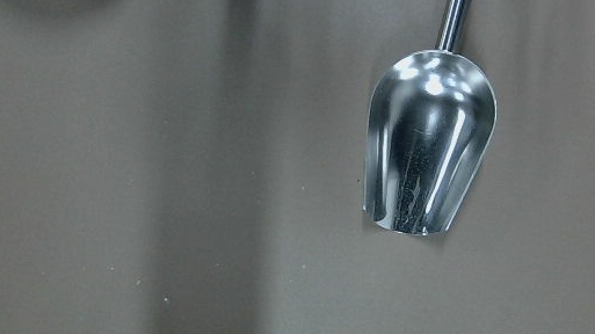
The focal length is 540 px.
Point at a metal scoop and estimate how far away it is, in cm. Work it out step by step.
Location: (432, 114)
Opposite edges: (388, 71), (492, 89)
Apparent size = √((492 − 388)² + (89 − 71)²) = 106 px
True size ≈ 8.1 cm
Distance = focal length × true size ÷ apparent size = 540 × 8.1 ÷ 106 = 41.3 cm
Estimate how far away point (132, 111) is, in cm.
44.4
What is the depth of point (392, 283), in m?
0.445
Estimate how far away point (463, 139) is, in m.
0.426
